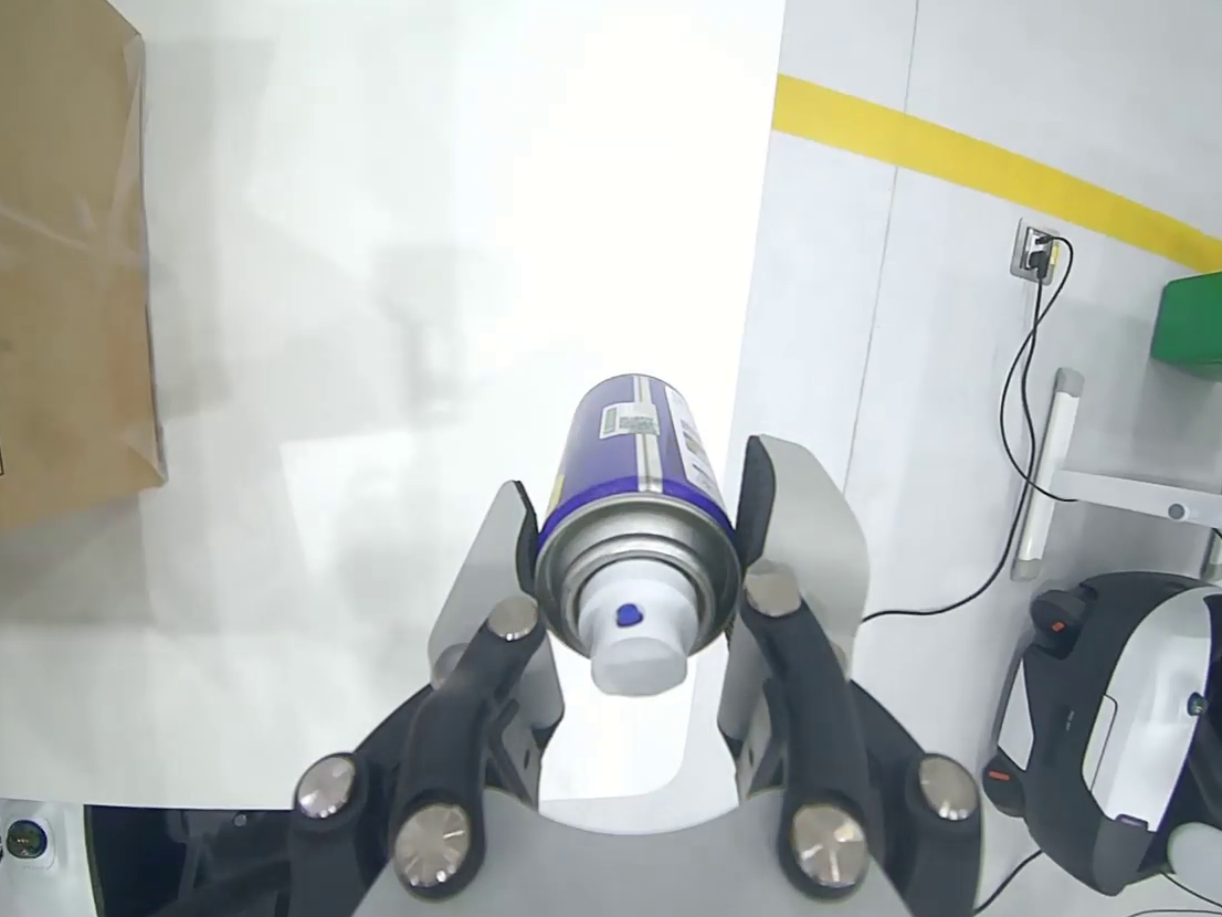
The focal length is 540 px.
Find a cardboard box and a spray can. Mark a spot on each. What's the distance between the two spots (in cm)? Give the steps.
Cardboard box: at (61, 419), depth ≈ 22.1 cm
Spray can: at (635, 560), depth ≈ 9.9 cm
Difference across the image ≈ 26.1 cm
Depth difference = 22.1 - 9.9 = 12.2 cm
Total distance = √(difference across the image² + depth difference²) = √(26.1² + 12.2²) = 28.8 cm
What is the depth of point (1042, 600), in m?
1.207
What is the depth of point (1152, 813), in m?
1.001
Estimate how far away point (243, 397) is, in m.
0.296
